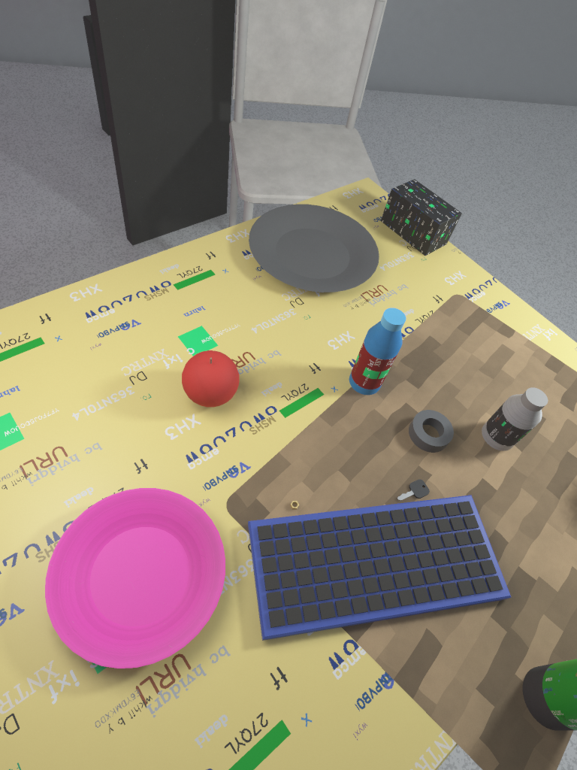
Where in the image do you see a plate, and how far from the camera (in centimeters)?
(135, 577), 55.1 centimeters

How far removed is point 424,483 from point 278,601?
25.7 centimetres

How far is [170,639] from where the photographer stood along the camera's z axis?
1.671 ft

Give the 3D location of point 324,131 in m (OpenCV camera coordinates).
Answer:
(0.119, -0.840, 1.632)

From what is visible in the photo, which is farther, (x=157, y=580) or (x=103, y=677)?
(x=157, y=580)

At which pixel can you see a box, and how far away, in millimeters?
(420,216), 921 millimeters

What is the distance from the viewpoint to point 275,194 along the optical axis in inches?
54.99

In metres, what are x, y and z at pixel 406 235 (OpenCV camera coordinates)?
(0.232, -0.294, 0.968)

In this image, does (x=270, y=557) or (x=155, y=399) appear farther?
(x=155, y=399)

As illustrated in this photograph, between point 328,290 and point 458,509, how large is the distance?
0.406 metres

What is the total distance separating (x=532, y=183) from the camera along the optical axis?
8.301 feet

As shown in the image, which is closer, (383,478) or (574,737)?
(383,478)

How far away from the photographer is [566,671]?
0.485 m

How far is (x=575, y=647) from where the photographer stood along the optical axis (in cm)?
57.7

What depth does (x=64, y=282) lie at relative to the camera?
171.0 cm

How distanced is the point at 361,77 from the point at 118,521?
1.531m

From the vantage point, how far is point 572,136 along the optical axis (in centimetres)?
290.0

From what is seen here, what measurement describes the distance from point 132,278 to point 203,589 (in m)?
0.513

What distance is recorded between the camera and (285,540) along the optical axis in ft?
1.919
